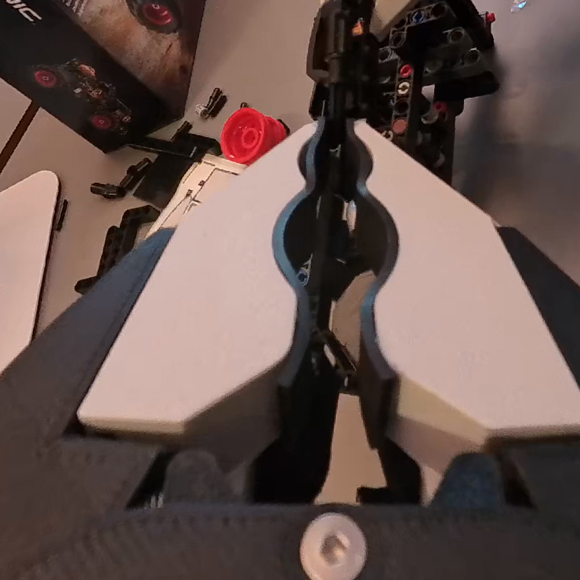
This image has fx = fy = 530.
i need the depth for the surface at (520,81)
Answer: 22.5 centimetres
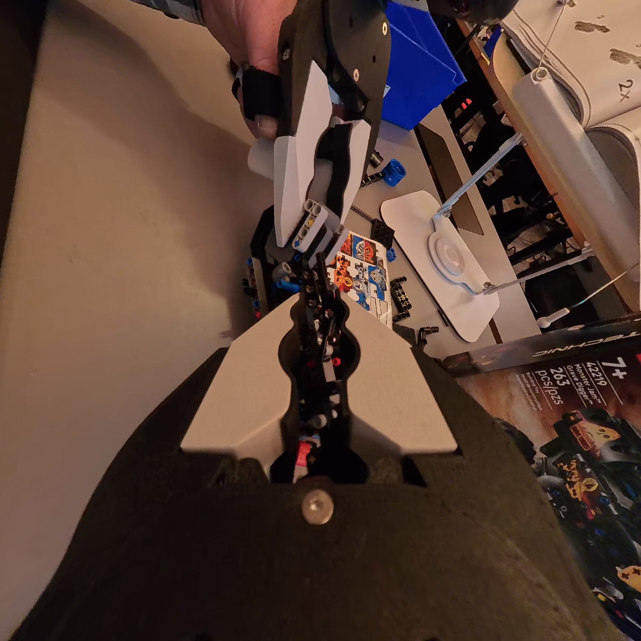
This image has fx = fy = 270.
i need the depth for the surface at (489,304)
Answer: 41.9 centimetres
